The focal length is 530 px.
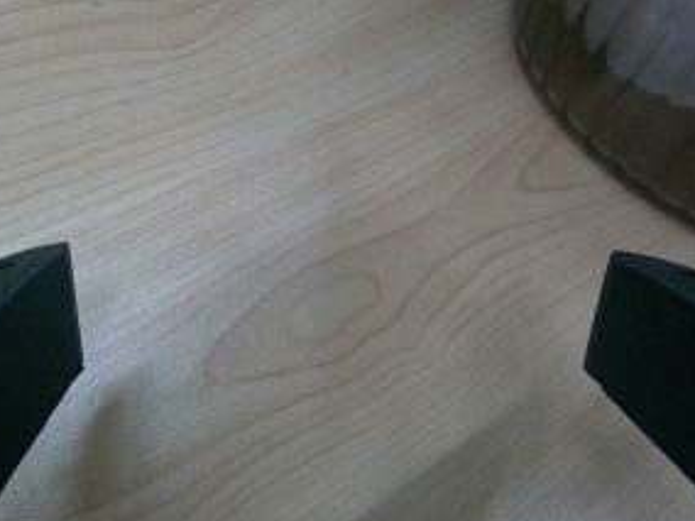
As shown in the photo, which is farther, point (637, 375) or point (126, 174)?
point (126, 174)

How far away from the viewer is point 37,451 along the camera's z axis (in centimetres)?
9.3

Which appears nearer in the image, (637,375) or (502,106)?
(637,375)

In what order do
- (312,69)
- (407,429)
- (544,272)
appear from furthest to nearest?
(312,69), (544,272), (407,429)

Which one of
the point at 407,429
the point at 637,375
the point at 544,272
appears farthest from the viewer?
the point at 544,272

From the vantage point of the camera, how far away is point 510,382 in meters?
0.119

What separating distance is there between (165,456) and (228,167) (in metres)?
0.071

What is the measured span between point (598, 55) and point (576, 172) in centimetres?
3.1

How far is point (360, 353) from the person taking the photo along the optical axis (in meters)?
0.116

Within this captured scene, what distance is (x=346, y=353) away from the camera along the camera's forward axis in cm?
11.5

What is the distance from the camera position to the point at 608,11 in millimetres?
142

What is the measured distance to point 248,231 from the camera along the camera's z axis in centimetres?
12.6

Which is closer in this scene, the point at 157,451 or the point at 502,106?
the point at 157,451

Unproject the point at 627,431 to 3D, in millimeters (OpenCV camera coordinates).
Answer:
(58, 36, 119)

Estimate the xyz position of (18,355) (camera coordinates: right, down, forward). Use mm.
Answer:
(-44, 13, 66)

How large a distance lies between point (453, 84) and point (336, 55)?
1.46 inches

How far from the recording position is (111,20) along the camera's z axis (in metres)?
0.154

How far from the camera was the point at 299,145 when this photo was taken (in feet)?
0.467

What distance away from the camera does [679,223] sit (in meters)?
0.152

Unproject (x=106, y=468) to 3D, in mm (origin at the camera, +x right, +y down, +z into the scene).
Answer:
(-45, 39, 94)

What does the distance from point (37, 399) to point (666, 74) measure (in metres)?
0.149

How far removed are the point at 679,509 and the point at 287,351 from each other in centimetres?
8.2
